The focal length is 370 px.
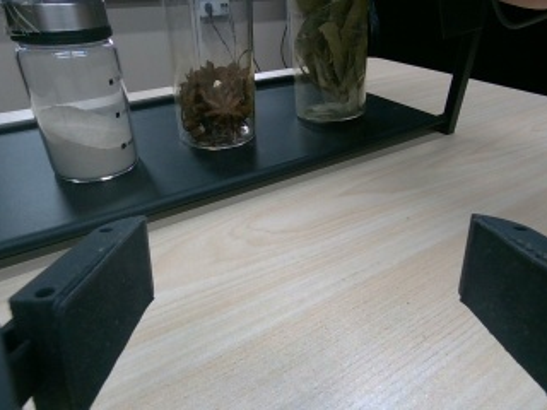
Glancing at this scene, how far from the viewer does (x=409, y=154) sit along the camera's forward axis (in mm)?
307

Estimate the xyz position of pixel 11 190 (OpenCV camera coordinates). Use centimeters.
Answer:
(-17.2, -1.0, 24.1)

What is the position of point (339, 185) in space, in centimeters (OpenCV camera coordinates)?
(4.7, -1.4, 26.3)

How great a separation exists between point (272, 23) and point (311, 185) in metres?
1.654

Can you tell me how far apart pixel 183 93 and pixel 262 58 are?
1602 mm

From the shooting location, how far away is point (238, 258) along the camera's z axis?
19.7 cm

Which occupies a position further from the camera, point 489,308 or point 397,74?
point 397,74

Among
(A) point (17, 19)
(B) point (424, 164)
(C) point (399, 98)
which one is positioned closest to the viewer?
(A) point (17, 19)

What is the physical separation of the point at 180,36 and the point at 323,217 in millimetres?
159

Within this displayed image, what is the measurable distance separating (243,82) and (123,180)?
0.114 meters

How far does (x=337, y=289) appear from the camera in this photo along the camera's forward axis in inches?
7.00

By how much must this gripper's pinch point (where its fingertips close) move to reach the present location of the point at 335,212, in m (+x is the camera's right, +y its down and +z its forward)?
(0.028, -0.002, 0.121)

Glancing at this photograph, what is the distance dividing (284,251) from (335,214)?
0.162 feet

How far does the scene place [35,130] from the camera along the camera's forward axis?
1.080 feet

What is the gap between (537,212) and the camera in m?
0.233

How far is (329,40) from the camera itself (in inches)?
11.63

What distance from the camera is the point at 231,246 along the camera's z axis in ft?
0.675

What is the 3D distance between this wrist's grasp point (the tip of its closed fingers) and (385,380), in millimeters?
72

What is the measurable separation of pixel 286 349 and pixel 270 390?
0.018 meters

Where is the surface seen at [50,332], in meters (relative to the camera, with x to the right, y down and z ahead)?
(-0.037, 0.021, 0.061)

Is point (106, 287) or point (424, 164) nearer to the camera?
point (106, 287)

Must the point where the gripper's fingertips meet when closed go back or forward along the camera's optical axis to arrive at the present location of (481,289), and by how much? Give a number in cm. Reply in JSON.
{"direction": "back", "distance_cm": 2.2}

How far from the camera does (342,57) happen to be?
0.306 meters

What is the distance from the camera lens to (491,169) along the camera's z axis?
283 mm

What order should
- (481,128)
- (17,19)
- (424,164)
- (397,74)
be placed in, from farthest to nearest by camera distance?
(397,74), (481,128), (424,164), (17,19)

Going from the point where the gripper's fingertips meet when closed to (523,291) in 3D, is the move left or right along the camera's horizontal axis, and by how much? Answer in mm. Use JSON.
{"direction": "right", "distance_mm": 41}

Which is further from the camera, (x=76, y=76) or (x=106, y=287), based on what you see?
(x=76, y=76)
